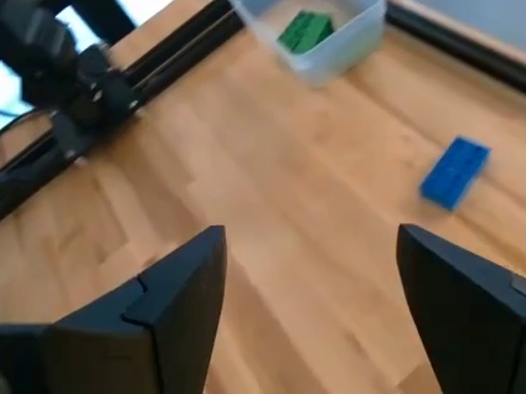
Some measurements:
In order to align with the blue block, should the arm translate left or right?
right
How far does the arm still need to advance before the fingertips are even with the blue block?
0.240 metres
